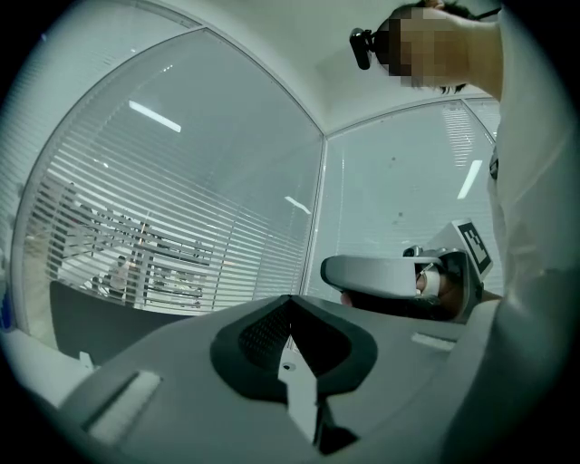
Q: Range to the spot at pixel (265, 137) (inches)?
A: I'd say 23.8 in.
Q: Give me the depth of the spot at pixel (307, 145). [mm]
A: About 876 mm.
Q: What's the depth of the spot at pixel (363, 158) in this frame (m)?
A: Approximately 0.788 m.
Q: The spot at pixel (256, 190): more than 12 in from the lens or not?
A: Yes.
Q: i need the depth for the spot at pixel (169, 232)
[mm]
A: About 334 mm.
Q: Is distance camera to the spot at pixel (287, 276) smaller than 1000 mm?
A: Yes.
